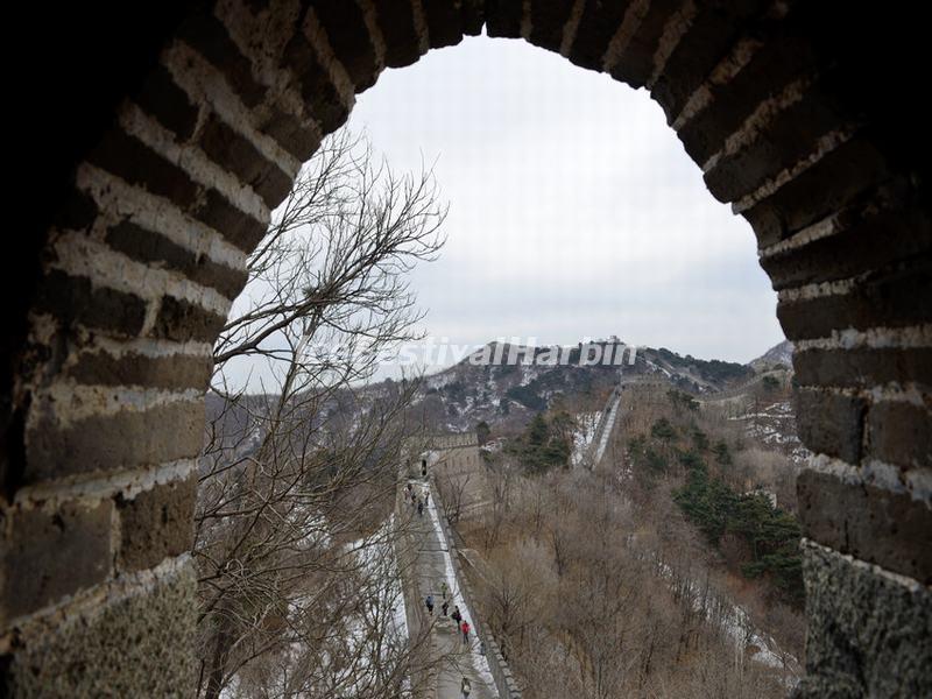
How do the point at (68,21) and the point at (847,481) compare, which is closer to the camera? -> the point at (68,21)
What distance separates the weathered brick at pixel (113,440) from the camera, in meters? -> 1.5 m
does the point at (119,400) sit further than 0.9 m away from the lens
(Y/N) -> Y
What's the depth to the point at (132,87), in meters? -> 1.3 m
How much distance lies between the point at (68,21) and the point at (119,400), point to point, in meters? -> 0.7 m
